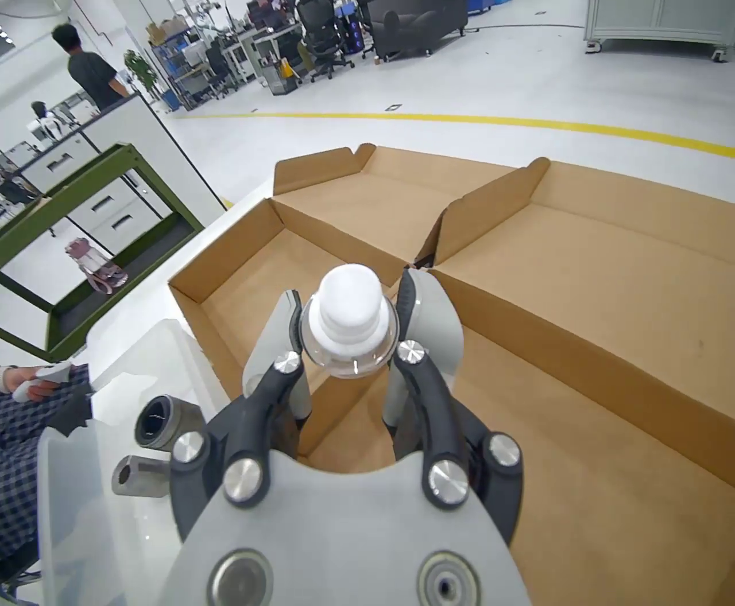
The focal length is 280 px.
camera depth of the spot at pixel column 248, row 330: 38.5 cm
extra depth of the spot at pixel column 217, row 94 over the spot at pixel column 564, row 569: 475.0 cm
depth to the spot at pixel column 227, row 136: 337.7 cm
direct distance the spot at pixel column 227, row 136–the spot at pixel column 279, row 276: 383.5 cm
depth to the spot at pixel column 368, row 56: 346.6 cm
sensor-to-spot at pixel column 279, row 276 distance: 42.8 cm
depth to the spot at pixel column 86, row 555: 27.0 cm
